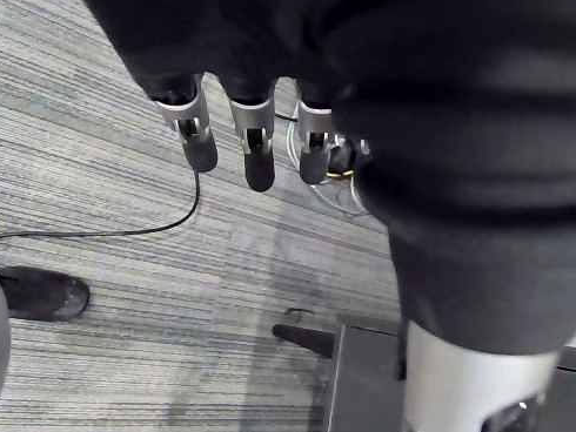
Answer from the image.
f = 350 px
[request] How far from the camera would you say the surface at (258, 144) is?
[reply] about 17.0 centimeters
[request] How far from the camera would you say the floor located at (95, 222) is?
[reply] about 55.7 centimeters
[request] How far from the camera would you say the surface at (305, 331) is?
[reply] about 58.4 centimeters
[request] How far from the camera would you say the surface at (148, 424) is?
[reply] about 55.9 centimeters
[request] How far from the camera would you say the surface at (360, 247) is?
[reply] about 78.4 centimeters
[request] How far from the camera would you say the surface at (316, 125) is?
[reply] about 15.3 centimeters
